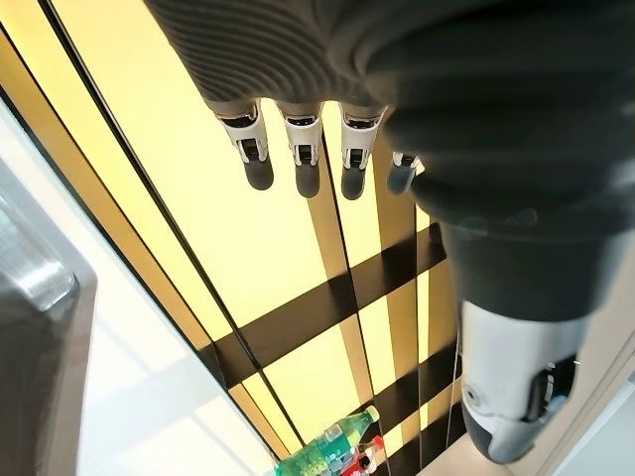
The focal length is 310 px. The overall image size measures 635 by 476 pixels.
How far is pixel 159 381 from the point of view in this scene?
20.64 inches

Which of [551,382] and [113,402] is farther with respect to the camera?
[113,402]

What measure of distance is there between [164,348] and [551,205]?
1.785 ft

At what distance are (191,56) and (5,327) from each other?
31.7 centimetres

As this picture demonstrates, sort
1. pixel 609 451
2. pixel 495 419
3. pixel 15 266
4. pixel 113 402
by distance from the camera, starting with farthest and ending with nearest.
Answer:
pixel 609 451 > pixel 113 402 > pixel 15 266 > pixel 495 419

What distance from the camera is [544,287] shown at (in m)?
0.073

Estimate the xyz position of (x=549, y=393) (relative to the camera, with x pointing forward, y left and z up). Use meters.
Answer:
(0.094, -0.067, -0.041)

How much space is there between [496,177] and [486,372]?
67 mm

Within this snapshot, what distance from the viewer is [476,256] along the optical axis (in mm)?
75

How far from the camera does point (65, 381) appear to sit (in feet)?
0.728

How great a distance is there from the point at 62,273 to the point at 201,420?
48.4 centimetres

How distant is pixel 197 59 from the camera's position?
7.5 centimetres

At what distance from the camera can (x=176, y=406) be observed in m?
0.580

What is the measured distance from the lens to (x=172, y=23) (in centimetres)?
6.6

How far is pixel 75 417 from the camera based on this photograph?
20.6cm

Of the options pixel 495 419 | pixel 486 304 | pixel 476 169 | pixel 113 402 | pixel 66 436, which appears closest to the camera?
pixel 476 169

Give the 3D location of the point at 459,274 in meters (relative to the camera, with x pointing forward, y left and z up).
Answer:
(0.084, -0.037, -0.005)

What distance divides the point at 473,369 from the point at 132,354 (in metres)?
0.510

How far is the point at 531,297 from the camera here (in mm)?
76

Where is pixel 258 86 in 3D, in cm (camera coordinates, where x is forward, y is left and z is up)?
(8.2, 1.7, 4.4)

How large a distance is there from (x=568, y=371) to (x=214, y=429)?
770mm

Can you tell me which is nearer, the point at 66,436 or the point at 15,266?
the point at 66,436
